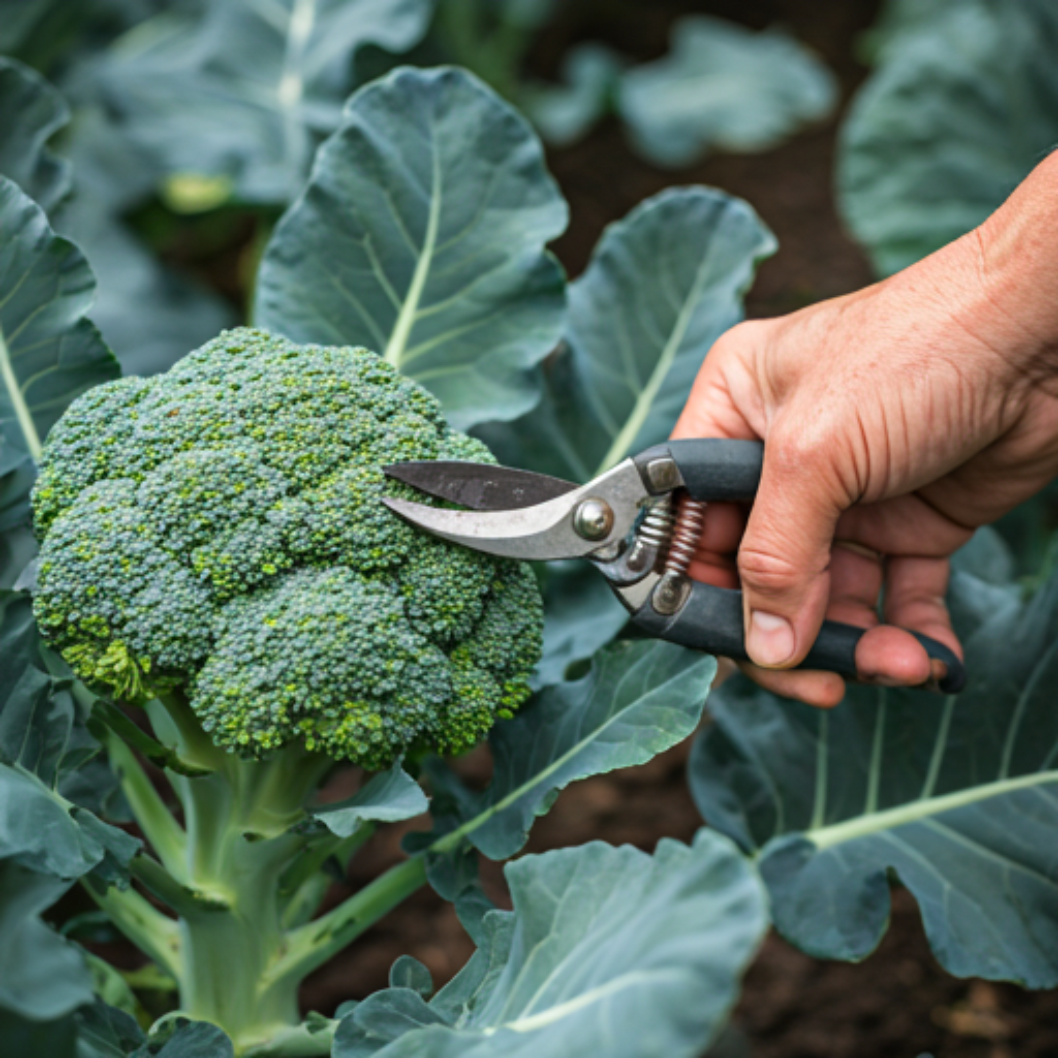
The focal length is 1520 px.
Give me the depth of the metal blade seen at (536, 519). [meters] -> Around 0.490 m.
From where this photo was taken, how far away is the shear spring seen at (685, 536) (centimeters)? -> Around 50.4 cm.
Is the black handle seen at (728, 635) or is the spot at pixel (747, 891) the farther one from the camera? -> The black handle seen at (728, 635).
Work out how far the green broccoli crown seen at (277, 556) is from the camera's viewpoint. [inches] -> Around 18.8 in.
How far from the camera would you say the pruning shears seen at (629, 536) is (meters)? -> Around 0.513 m.
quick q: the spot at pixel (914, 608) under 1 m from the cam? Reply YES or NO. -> YES.
